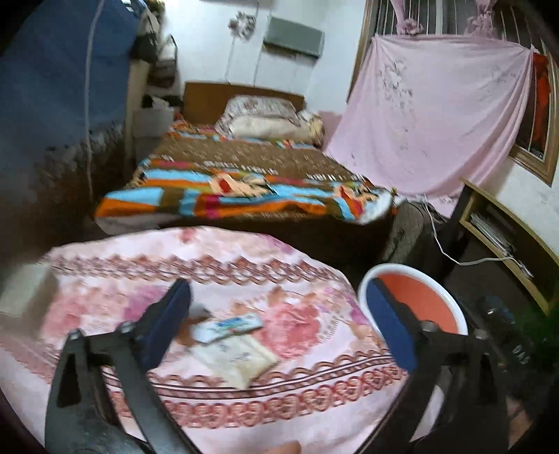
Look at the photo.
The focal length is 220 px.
How much distance separates the camera from the spot at pixel (258, 92), in cm?
212.1 cm
Depth reading at the spot at pixel (421, 119), in cm?
98.3 cm
Work out how far the spot at pixel (240, 351) is from the camera's viewpoint. Give it in cm.
18.8 cm
Not the pixel distance, the real one: how far is the spot at pixel (421, 119) from the spot at pixel (414, 266), in cm?
90.4 cm
What is the distance between the camera and the spot at pixel (130, 103), in cm?
134.6 cm
